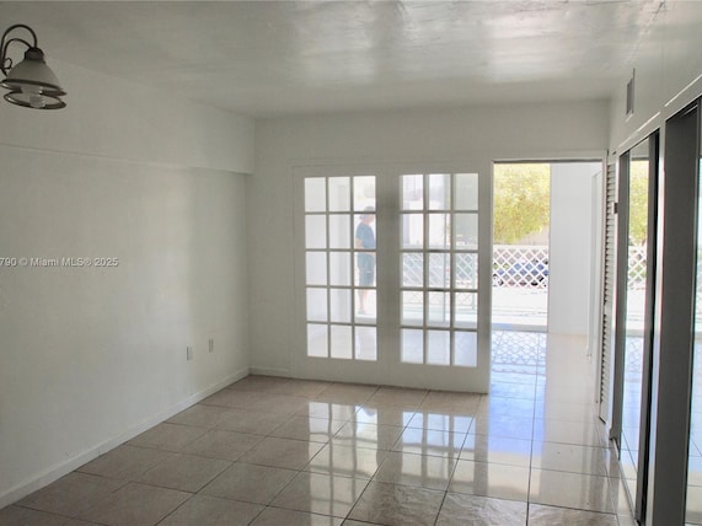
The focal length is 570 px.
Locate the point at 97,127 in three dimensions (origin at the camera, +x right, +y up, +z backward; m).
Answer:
(-1.62, 0.87, -3.65)

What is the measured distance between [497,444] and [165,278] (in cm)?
277

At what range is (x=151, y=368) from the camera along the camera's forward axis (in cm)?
434

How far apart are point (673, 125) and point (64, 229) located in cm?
331

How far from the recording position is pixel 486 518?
2965 millimetres

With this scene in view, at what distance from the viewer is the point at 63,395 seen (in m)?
3.53

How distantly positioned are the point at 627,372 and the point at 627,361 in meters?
0.07

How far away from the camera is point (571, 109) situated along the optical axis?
15.2 ft

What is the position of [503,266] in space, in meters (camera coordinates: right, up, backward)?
(2.55, -0.05, -9.54)

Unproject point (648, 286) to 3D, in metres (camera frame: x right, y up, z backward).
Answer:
(1.41, -0.11, -2.70)

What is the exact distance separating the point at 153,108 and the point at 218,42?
51.4 inches

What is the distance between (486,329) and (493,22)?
2848mm

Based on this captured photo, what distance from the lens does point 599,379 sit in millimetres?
4571

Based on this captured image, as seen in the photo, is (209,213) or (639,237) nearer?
(639,237)

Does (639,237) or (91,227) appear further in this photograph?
(91,227)

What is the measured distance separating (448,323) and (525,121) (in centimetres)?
186

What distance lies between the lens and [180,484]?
339 cm

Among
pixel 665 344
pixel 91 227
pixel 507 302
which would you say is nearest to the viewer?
pixel 665 344

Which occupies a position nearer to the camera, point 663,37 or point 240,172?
point 663,37

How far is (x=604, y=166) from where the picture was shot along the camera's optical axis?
4622 mm

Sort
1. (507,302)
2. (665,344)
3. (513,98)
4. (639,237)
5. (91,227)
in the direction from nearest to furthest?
(665,344) → (639,237) → (91,227) → (513,98) → (507,302)

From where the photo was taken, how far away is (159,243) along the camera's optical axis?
440cm

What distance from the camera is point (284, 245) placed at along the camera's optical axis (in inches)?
218
